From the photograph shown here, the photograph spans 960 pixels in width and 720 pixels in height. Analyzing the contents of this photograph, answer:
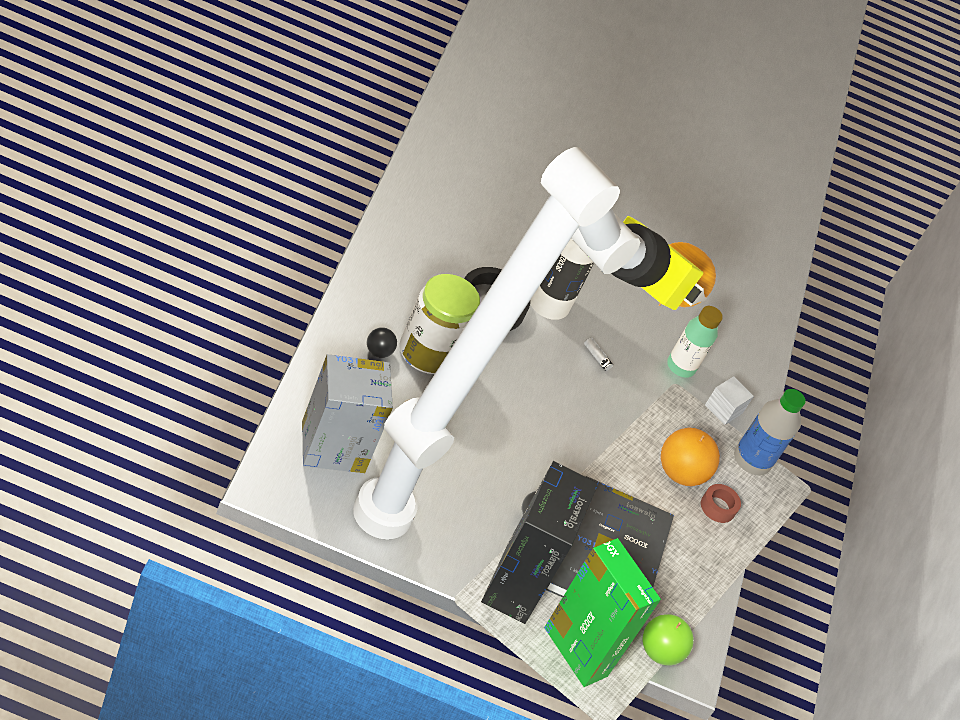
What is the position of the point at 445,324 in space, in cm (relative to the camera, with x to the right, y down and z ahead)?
(-4.4, -4.5, 231.1)

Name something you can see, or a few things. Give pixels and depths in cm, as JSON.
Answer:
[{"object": "bottle", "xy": [695, 342], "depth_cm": 247.2}]

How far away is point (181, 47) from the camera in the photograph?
358.3cm

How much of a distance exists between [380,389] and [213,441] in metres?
0.90

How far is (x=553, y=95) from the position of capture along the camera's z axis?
2.83 m

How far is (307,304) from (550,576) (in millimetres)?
1262

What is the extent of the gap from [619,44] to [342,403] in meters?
1.07

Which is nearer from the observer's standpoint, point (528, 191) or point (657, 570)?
point (657, 570)

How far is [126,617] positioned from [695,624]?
0.94 metres

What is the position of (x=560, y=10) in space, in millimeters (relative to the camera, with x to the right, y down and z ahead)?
(131, -570, 2976)

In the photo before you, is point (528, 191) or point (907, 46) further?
point (907, 46)

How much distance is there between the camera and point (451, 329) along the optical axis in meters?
2.31

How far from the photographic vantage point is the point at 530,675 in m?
2.89

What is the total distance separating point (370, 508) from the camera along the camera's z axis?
7.139ft

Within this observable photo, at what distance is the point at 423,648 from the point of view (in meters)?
2.86

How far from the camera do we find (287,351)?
3.17 metres

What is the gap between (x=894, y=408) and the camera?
130.18 inches

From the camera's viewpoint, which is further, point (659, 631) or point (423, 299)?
point (423, 299)
